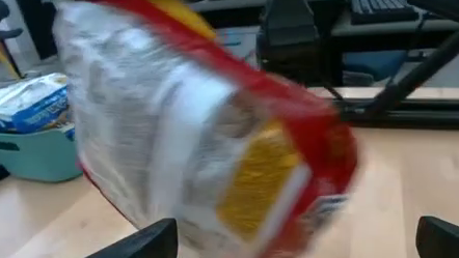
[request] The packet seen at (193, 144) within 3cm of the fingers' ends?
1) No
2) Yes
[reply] 1) No
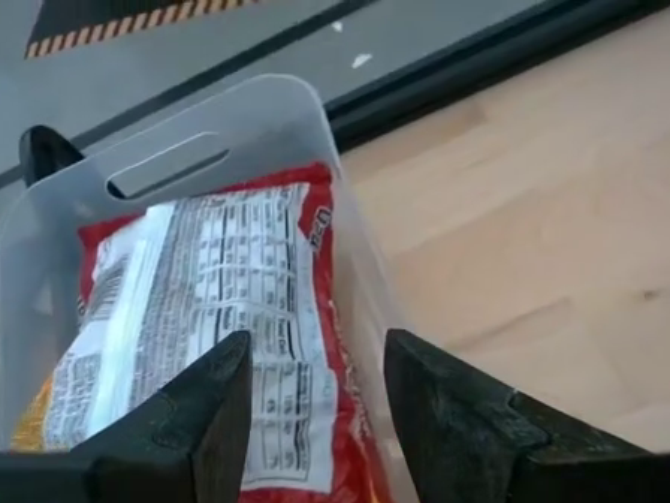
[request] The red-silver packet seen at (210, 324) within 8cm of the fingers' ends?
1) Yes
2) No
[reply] 1) Yes
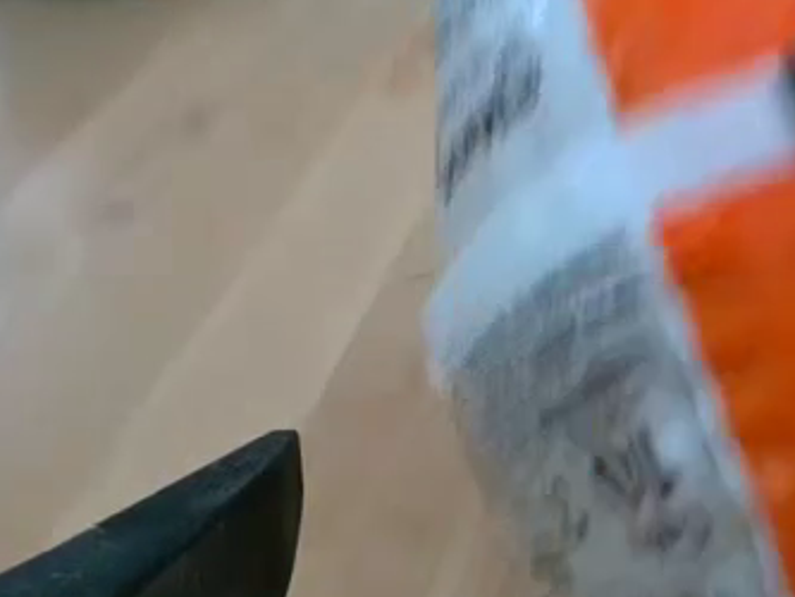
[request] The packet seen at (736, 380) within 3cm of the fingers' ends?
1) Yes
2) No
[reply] 2) No
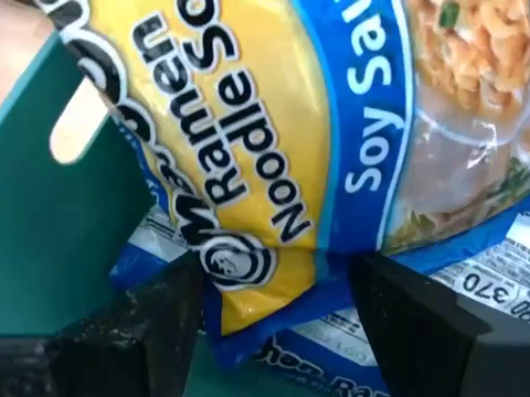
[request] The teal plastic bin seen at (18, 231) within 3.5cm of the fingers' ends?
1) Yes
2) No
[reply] 2) No
